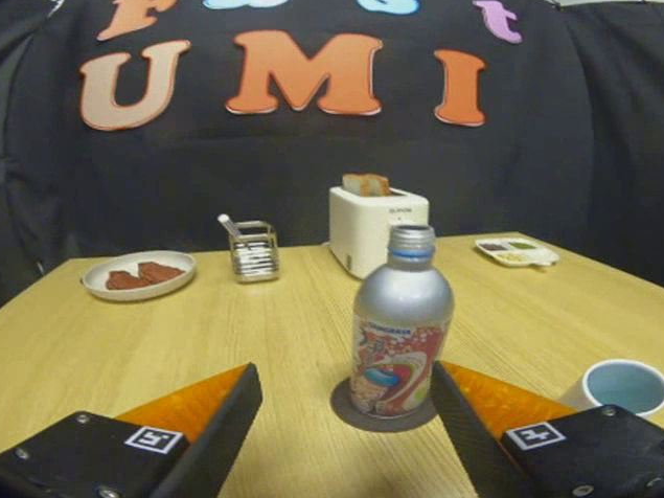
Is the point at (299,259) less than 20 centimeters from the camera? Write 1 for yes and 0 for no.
0
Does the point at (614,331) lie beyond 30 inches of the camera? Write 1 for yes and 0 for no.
0
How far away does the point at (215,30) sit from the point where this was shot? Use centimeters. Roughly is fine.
Estimated at 55 centimeters.
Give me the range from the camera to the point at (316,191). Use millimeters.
That's 716 millimeters.
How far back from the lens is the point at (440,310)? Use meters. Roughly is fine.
Roughly 0.20 meters from the viewpoint.
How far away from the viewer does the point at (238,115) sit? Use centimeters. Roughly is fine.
That's 63 centimeters.
